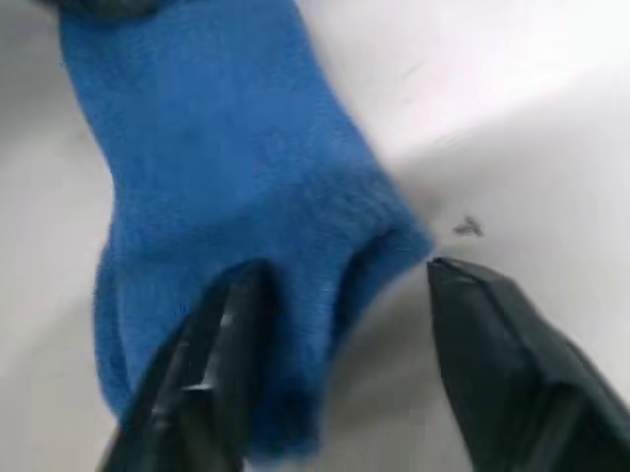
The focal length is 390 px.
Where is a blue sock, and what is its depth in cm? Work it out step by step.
Position in the image: (239, 162)
Opposite edges: (108, 241), (407, 208)
Size in the image = √((407 − 108)² + (241 − 208)²) = 301 px
Real size ≈ 8.4 cm
Depth = focal length × real size ÷ size in the image = 390 × 8.4 ÷ 301 = 10.9 cm
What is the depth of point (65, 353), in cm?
10.2
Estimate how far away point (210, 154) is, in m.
0.112
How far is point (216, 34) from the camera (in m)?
0.124
